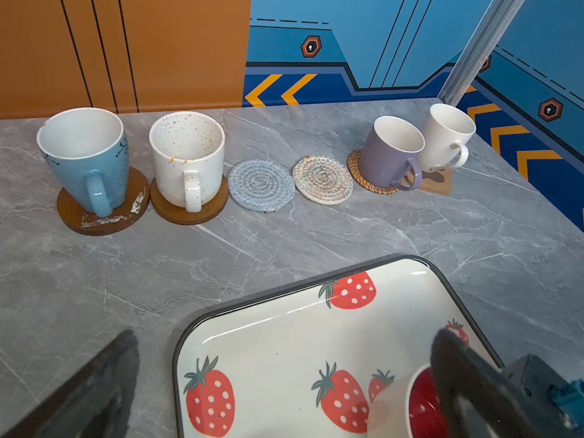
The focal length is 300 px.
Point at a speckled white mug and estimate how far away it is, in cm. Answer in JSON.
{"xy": [185, 137], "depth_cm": 42.1}
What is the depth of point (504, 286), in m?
0.45
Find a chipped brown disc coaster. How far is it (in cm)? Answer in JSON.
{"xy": [83, 221], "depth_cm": 37.7}
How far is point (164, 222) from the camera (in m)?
0.41
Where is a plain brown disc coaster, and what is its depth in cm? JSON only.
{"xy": [169, 211], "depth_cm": 41.1}
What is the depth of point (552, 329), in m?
0.42
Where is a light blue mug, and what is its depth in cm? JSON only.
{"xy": [83, 134], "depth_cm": 36.5}
